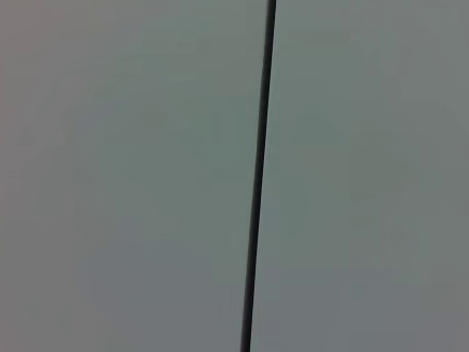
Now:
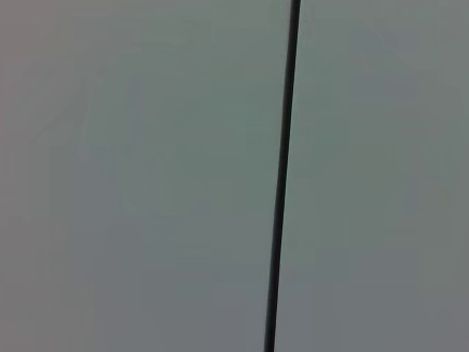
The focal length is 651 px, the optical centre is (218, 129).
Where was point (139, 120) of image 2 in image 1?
[122, 127]
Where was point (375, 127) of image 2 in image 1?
[345, 134]
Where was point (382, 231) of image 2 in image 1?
[352, 232]
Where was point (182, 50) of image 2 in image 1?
[164, 60]
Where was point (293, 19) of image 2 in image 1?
[269, 32]
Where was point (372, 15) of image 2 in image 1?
[342, 29]
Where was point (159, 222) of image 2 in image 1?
[140, 225]
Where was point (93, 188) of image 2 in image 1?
[77, 192]
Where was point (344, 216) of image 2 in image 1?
[316, 218]
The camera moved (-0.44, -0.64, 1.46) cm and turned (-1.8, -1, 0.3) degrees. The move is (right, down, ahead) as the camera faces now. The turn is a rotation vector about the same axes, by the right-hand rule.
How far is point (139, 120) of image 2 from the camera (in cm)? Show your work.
Same point in image 1: (122, 127)
Lens distortion: small
Corrected for the turn = (122, 127) rotated by (1.8, 1, -0.3) degrees = (133, 107)
Shift in y = 107 - 120 = -13 px
Pixels from centre = 107 - 129 = -22 px
Depth = (focal length * move down - pixels from centre * move ahead) / shift = (651 * (-0.64) - (-22) * 1.46) / (-13) = (-416.64 - (-32.12)) / (-13) = -384.52 / (-13) = 29.6 cm
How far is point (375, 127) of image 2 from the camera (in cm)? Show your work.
Same point in image 1: (345, 134)
Lens distortion: small
Corrected for the turn = (345, 134) rotated by (1.8, 1, -0.3) degrees = (357, 113)
Shift in x = 357 - 375 = -18 px
Pixels from centre = 357 - 218 = 139 px
Depth = (focal length * move right - pixels from centre * move ahead) / shift = (651 * (-0.44) - 139 * 1.46) / (-18) = (-286.44 - 202.94) / (-18) = -489.38 / (-18) = 27.2 cm
